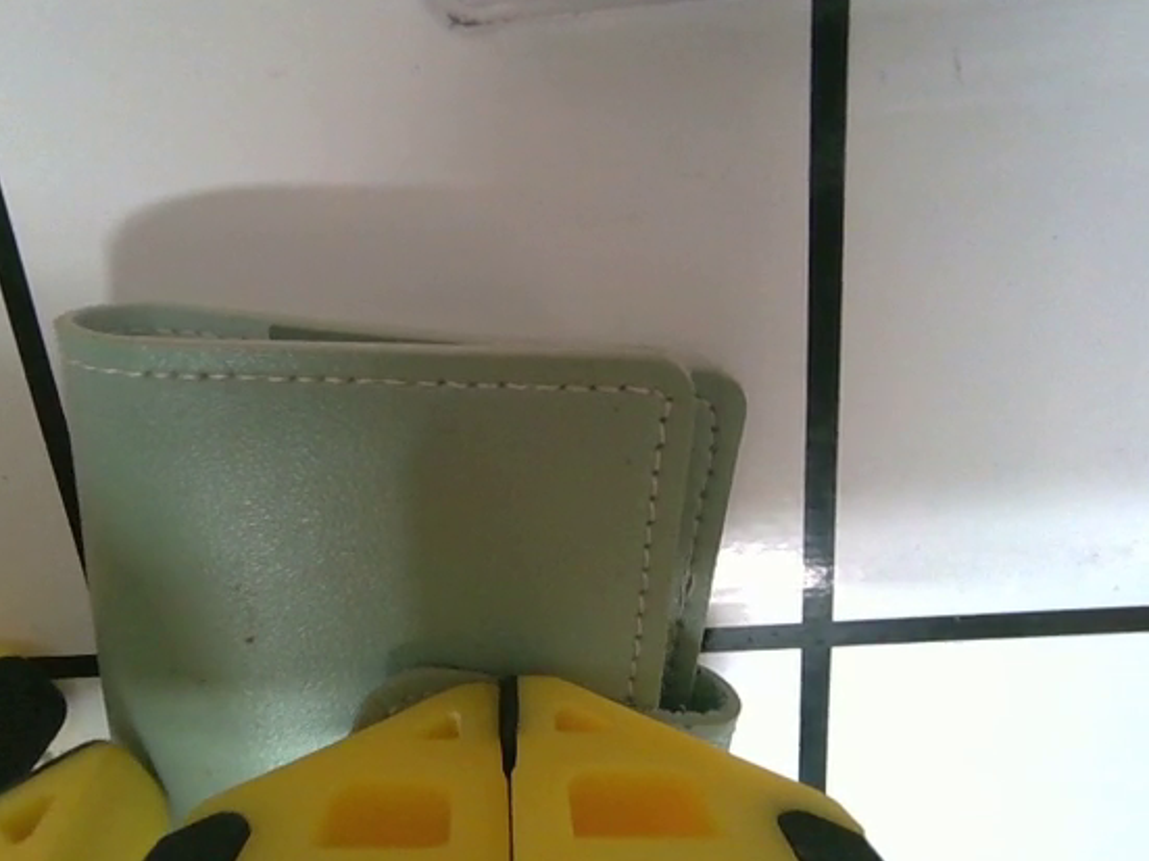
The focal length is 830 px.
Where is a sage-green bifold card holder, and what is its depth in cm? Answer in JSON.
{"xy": [332, 513], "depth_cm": 9.2}
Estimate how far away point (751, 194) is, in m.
0.094
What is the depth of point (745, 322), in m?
0.098
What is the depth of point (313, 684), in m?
0.099
